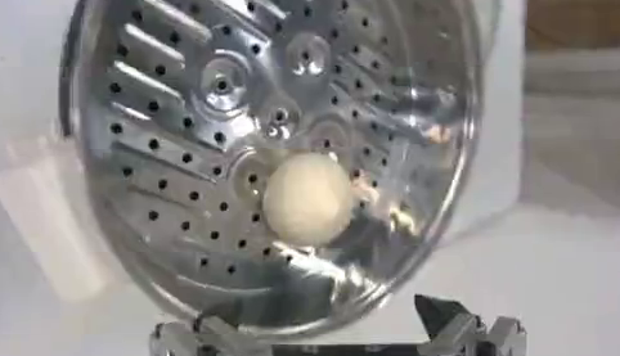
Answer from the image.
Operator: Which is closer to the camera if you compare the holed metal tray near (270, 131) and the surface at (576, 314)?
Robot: Looks like the holed metal tray near (270, 131).
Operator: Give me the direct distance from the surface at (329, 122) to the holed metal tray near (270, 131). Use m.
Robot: About 0.055 m, straight-line.
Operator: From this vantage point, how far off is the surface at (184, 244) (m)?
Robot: The camera is 0.305 m from the surface at (184, 244).
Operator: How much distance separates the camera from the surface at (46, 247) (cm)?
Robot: The camera is 21.6 cm from the surface at (46, 247).
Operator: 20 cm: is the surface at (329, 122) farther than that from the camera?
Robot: Yes
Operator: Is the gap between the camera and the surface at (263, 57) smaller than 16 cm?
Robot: No
